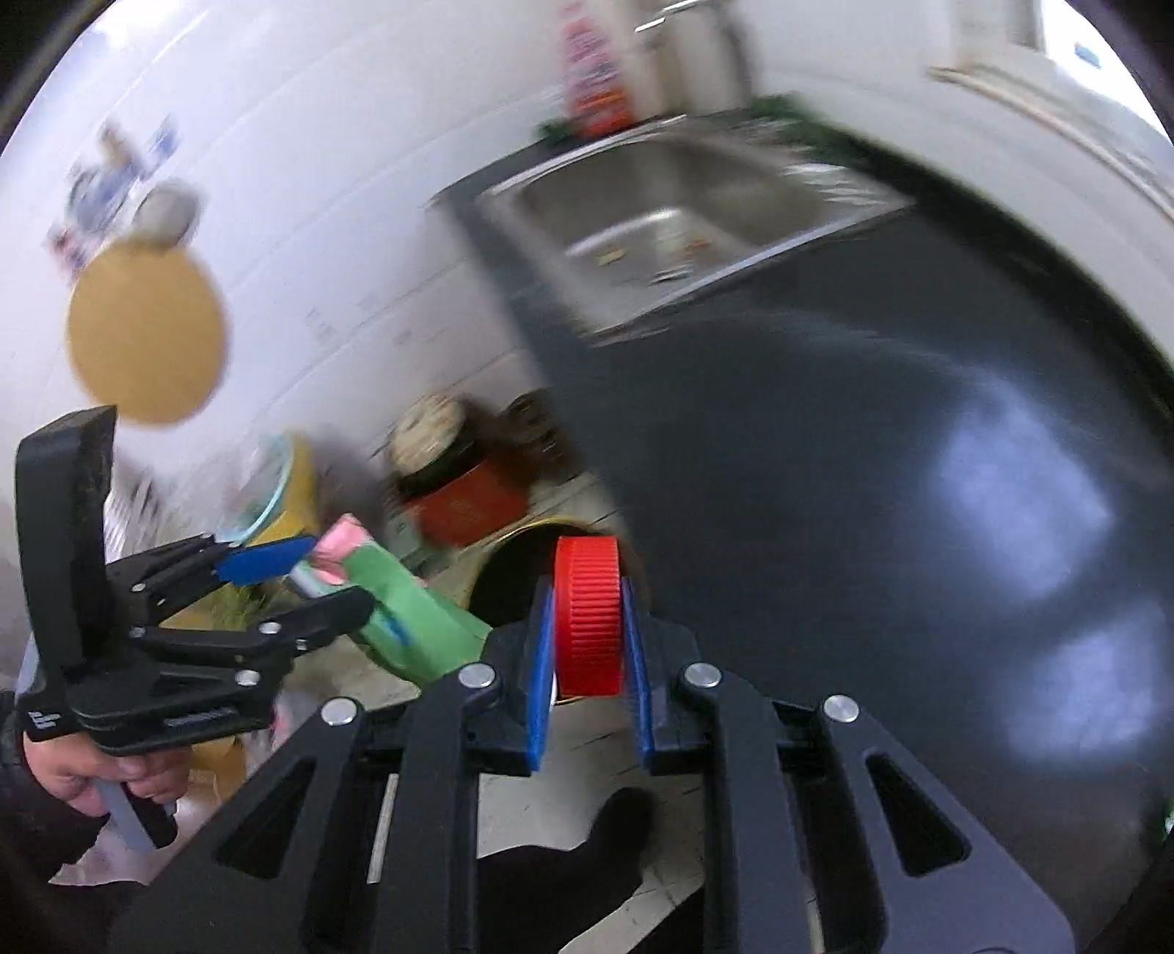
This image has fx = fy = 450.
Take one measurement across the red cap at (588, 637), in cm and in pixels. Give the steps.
Actual size ≈ 4.3 cm
Edges: (588, 536), (588, 696)
Size in pixels = 696 − 536 = 160 px
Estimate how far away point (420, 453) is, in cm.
98.7
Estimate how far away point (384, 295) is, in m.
0.87
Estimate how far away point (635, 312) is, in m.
0.35
